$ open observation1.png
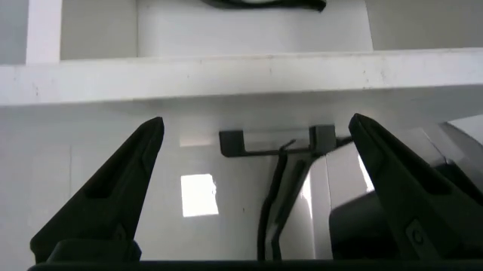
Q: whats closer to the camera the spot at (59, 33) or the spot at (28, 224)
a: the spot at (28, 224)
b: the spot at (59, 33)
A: b
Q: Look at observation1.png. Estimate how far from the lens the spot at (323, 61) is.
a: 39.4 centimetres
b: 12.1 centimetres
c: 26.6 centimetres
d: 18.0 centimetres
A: b
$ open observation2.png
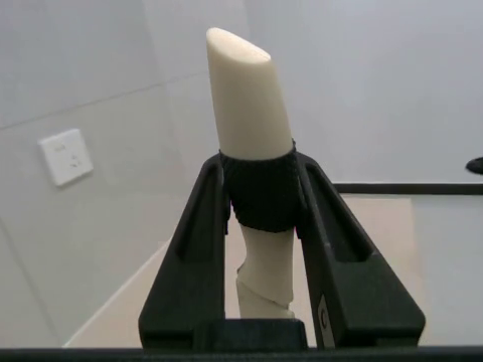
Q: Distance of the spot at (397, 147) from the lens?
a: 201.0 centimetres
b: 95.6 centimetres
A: a
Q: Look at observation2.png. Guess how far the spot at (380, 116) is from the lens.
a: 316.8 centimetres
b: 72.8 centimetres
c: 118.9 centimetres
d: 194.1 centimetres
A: d
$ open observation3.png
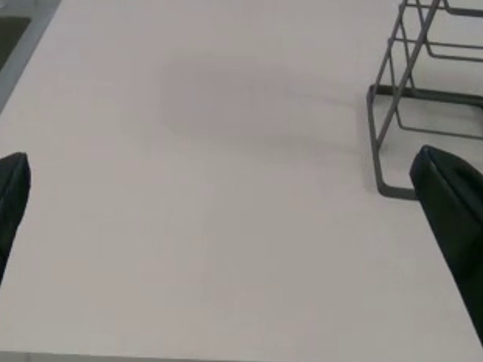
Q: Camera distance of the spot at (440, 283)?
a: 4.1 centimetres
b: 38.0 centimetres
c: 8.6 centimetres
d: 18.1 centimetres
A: b
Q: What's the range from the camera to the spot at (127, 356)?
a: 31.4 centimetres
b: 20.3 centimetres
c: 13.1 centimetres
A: a
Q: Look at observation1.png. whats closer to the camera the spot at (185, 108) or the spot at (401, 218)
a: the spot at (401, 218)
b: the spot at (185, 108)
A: a
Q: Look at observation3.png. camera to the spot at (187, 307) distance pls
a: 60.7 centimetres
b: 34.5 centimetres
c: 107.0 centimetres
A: b
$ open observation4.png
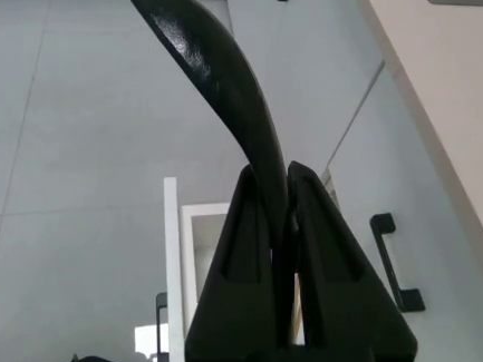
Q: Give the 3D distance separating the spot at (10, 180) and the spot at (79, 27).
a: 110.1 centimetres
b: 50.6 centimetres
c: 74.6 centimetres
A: c
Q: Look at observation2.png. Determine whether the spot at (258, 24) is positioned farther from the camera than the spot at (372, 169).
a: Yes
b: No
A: b
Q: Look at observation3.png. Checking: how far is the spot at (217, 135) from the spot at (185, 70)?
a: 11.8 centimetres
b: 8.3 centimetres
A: a
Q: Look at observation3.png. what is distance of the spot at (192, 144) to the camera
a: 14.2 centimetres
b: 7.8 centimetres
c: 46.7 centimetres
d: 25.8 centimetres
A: c
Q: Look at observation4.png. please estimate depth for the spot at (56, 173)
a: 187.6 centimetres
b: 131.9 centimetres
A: b
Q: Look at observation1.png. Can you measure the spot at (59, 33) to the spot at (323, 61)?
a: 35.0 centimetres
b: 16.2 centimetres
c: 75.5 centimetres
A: b
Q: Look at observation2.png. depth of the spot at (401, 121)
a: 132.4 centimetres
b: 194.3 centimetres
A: b
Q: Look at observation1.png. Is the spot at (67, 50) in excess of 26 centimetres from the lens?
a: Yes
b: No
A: b
